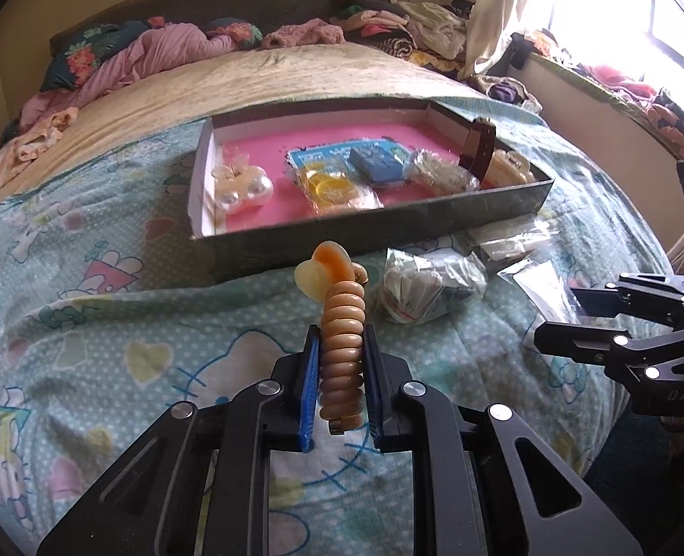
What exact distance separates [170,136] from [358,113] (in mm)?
258

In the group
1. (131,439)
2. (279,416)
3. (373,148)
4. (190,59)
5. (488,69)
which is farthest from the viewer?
(488,69)

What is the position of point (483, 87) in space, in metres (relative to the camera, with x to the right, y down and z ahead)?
(0.787, -1.040, 1.159)

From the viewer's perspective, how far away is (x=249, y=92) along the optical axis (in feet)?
1.445

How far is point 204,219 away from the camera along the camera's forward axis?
0.164m

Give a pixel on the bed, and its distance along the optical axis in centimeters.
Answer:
[110, 323], 12.8 centimeters

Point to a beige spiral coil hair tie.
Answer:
[342, 342]

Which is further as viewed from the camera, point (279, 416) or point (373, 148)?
point (373, 148)

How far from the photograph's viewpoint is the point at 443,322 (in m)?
0.158

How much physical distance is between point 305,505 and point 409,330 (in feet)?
0.348

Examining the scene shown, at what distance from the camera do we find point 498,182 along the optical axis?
23.4 cm

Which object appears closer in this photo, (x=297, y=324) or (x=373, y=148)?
(x=297, y=324)

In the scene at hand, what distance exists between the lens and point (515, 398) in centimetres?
12.9

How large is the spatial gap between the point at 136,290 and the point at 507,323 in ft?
0.795

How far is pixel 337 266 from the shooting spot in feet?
0.408

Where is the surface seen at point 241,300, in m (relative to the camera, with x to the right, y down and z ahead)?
(-0.054, 0.012, 0.146)

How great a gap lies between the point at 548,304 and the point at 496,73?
1.968 metres

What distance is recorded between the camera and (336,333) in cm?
11.0

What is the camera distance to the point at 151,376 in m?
0.118
